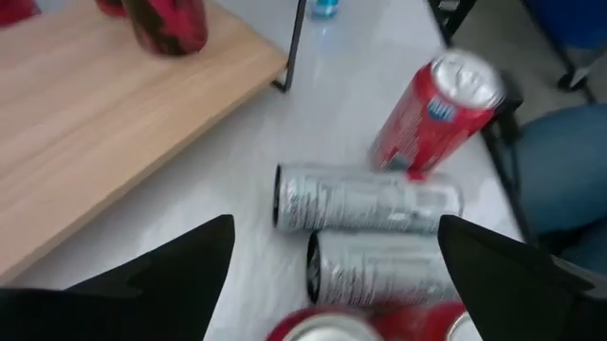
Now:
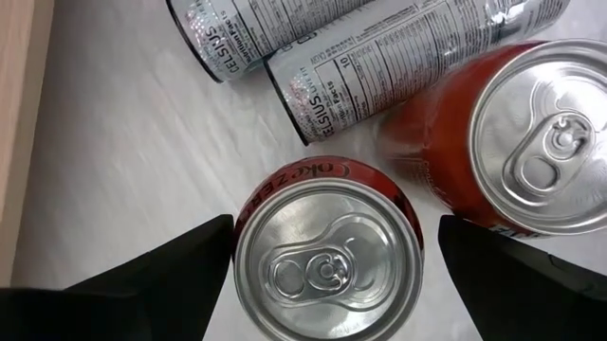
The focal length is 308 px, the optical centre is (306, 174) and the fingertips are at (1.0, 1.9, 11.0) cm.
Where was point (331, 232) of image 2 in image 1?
out of view
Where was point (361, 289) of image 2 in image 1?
out of view
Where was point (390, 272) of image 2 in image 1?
out of view
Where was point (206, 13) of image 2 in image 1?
[298, 188]
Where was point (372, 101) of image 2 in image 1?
[374, 296]
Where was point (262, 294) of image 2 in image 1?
out of view
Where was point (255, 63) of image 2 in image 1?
[304, 229]
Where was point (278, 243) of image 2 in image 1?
out of view
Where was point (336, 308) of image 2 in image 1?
out of view
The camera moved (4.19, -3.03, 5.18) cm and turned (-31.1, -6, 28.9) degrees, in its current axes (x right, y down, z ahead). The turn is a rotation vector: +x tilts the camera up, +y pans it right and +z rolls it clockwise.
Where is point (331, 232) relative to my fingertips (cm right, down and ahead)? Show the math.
In image 1: out of view, so can't triangulate
Estimated depth ≈ 9.0 cm
Right of the camera = (x - centre x) · depth / focal length = (331 - 306) · 9.0 / 308 = 0.7 cm
Down from the camera = (y - centre y) · depth / focal length = (232 - 174) · 9.0 / 308 = 1.7 cm
From the fingertips = (right, down, depth) - fingertips = (0.7, 1.7, 9.0) - (1.0, 1.9, 11.0) = (-0.3, -0.2, -2.0) cm
If I closed now, would that point be between the fingertips? yes
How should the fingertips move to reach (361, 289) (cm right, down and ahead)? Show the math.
In image 1: out of view, so can't triangulate
Estimated depth ≈ 9.1 cm
Right of the camera = (x - centre x) · depth / focal length = (361 - 306) · 9.1 / 308 = 1.6 cm
Down from the camera = (y - centre y) · depth / focal length = (289 - 174) · 9.1 / 308 = 3.4 cm
From the fingertips = (right, down, depth) - fingertips = (1.6, 3.4, 9.1) - (1.0, 1.9, 11.0) = (0.6, 1.5, -1.9) cm
If I closed now, would that point be between the fingertips? yes
